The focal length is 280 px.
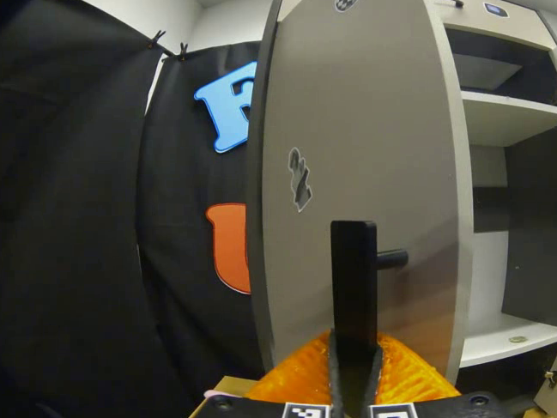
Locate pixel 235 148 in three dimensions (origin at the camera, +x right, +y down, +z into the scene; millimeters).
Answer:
(-146, -219, 865)

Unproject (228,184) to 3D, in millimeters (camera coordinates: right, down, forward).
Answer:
(-160, -85, 861)

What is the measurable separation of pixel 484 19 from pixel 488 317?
0.73 metres

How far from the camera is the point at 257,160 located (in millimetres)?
315

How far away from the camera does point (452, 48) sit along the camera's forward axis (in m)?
0.33

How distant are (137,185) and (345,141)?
0.90 m

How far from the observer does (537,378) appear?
250 mm

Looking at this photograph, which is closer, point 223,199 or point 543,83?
point 543,83

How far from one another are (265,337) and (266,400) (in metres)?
0.26

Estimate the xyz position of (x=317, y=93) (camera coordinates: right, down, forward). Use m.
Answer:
(0.028, -0.113, 0.215)

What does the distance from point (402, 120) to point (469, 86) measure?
608 millimetres

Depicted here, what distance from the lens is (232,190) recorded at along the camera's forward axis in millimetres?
859

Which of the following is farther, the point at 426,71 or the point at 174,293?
the point at 174,293

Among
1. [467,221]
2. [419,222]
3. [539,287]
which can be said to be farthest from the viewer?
[539,287]

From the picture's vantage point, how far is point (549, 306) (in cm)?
29.1

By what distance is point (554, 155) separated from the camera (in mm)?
290

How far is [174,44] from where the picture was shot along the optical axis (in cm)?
92.8

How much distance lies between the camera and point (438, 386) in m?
0.07

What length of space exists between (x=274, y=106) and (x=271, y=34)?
0.16 m

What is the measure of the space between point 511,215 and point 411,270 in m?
0.57

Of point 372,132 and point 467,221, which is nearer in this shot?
point 467,221

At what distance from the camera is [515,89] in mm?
373

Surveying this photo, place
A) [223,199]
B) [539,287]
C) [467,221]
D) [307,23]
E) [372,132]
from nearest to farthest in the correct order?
[467,221] → [372,132] → [307,23] → [539,287] → [223,199]
